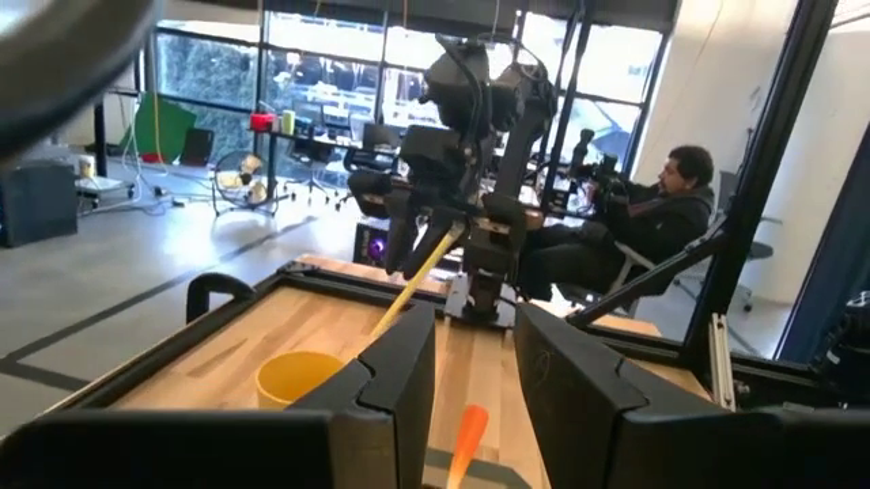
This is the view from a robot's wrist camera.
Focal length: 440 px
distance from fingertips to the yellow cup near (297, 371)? Around 0.344 m, I'd say.
